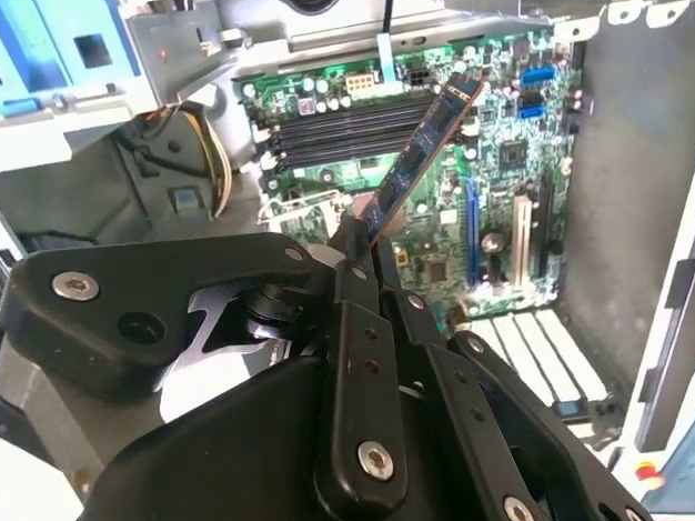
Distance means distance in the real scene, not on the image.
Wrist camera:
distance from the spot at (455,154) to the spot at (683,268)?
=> About 173 millimeters apart.
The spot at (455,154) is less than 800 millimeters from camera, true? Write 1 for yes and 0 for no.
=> 1
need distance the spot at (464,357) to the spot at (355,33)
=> roughly 279 millimeters
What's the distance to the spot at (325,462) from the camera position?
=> The depth is 61 millimeters.
